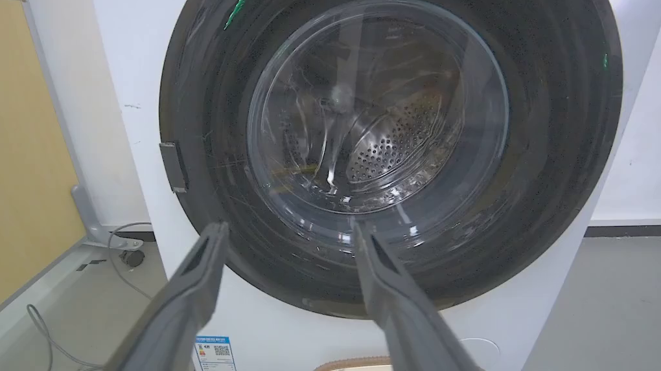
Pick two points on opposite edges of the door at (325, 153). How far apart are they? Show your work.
Physical span ≈ 48.4 cm
Edge pixels: (162, 153), (609, 153)
Apparent span = 609 - 162 = 447 px
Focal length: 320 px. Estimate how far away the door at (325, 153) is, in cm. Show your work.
Distance from the camera = focal length × physical span / apparent span = 320 × 48.4 / 447 = 34.6 cm
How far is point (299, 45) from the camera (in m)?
0.35
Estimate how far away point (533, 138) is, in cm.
33.3
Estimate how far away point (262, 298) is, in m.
0.51
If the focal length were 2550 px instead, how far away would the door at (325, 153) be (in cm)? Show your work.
Distance from the camera = focal length × physical span / apparent span = 2550 × 48.4 / 447 = 276.1 cm
